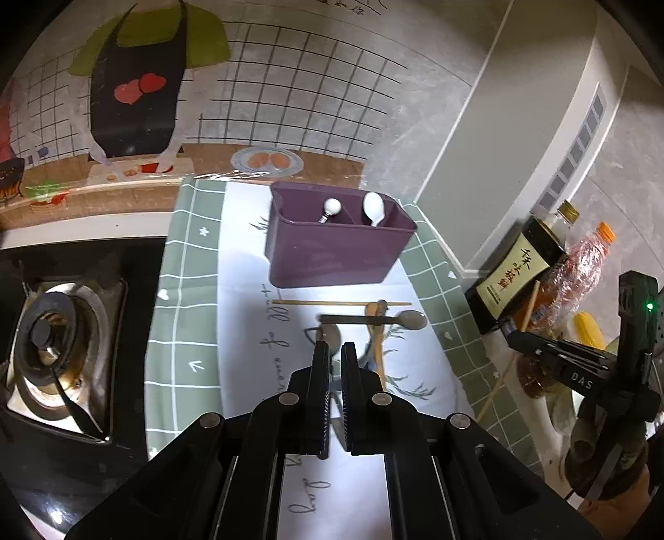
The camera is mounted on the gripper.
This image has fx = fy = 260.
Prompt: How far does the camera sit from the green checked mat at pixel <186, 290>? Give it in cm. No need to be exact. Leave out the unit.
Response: 27

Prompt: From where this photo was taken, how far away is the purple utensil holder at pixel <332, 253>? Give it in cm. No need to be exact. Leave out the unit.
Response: 31

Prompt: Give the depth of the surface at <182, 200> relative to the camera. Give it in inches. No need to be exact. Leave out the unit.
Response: 12

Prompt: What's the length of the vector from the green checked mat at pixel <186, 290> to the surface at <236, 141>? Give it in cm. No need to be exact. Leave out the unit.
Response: 23

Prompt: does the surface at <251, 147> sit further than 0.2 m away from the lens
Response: yes

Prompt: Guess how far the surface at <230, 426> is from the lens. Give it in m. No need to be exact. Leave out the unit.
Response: 0.06

